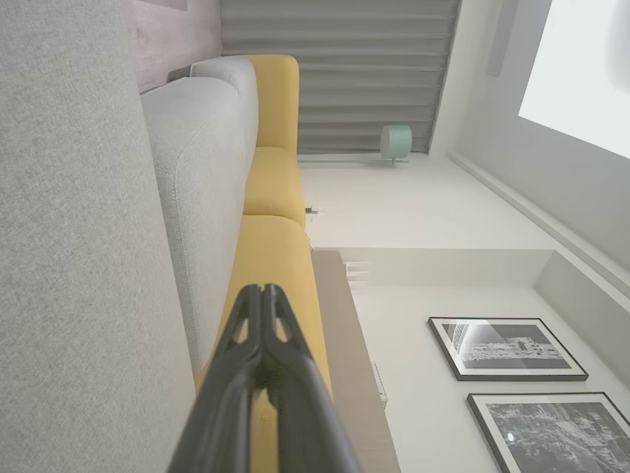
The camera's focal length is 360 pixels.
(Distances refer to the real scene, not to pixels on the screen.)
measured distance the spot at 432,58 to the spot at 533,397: 3.2 m
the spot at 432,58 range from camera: 3.7 m
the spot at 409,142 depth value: 3.8 m
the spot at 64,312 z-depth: 0.2 m
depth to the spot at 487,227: 2.6 m
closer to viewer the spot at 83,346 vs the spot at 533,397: the spot at 83,346
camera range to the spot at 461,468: 1.3 m
